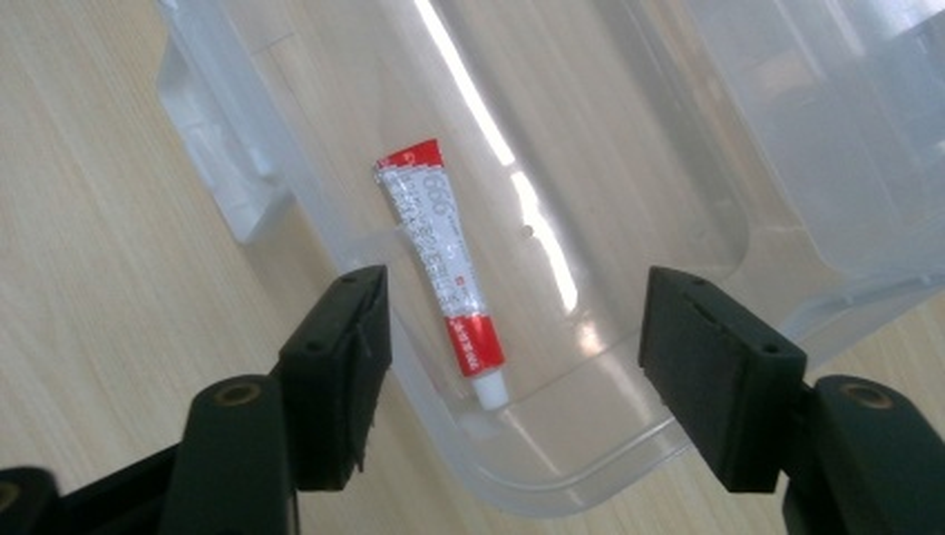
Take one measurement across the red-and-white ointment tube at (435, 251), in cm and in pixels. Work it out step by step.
Real size: about 13.1 cm
Edge pixels: (404, 150), (485, 409)
Apparent size = sqrt((485 - 404)^2 + (409 - 150)^2) = 271 px
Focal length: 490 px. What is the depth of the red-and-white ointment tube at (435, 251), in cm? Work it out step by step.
Depth = focal length * real size / apparent size = 490 * 13.1 / 271 = 23.7 cm
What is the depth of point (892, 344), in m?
0.260
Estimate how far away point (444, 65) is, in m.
0.242
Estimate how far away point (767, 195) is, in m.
0.254
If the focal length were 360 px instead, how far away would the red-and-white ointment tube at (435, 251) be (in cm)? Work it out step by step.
Depth = focal length * real size / apparent size = 360 * 13.1 / 271 = 17.4 cm
